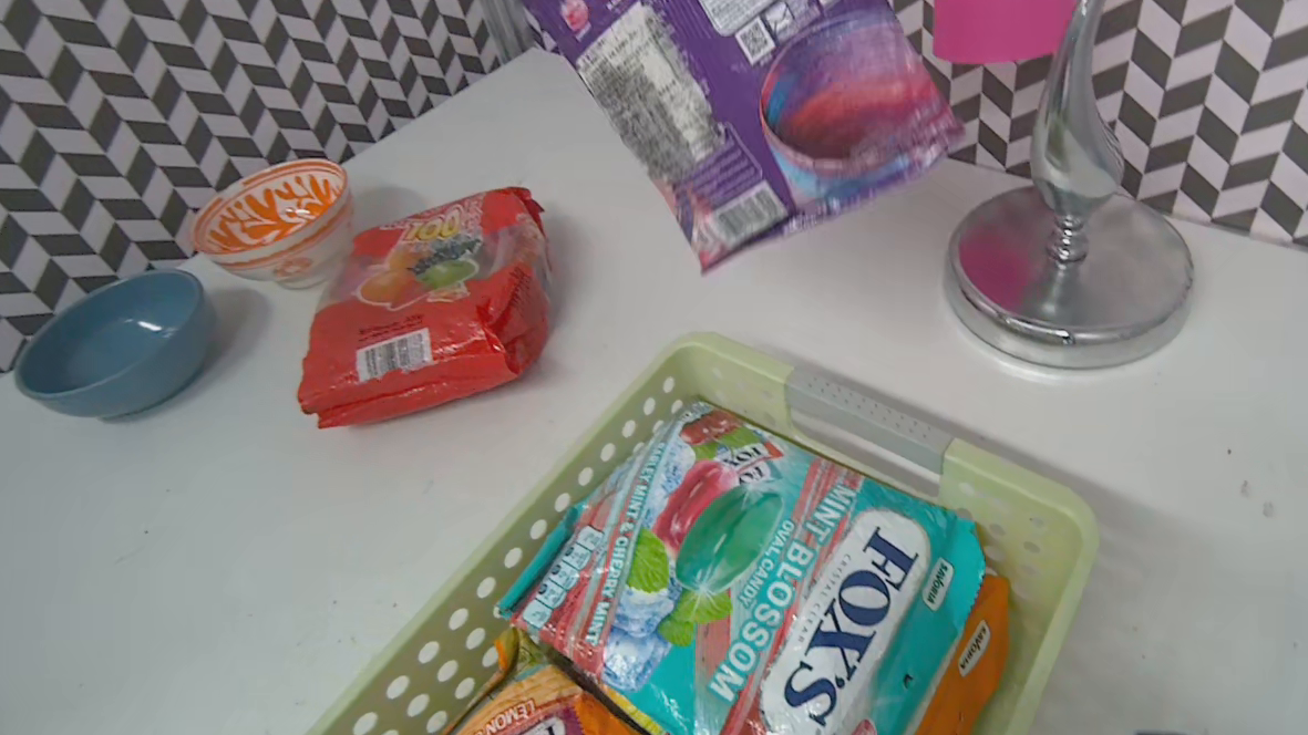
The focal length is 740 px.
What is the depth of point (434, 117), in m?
0.733
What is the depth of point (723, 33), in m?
0.321
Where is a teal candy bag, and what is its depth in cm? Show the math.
Pixel: (752, 591)
Opposite edges: (614, 470), (919, 714)
Apparent size = √((919 − 614)² + (714 − 470)²) = 391 px
Physical size ≈ 15.6 cm
Distance = focal length × physical size ÷ apparent size = 740 × 15.6 ÷ 391 = 29.5 cm
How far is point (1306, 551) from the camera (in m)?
0.336
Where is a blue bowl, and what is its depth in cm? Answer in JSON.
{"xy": [132, 319], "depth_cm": 56.6}
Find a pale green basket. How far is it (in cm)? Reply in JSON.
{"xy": [1032, 517], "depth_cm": 29.1}
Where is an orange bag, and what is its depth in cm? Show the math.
Pixel: (434, 314)
Opposite edges: (309, 344), (548, 271)
Apparent size = √((548 − 309)² + (344 − 271)²) = 250 px
Physical size ≈ 15.4 cm
Distance = focal length × physical size ÷ apparent size = 740 × 15.4 ÷ 250 = 45.6 cm
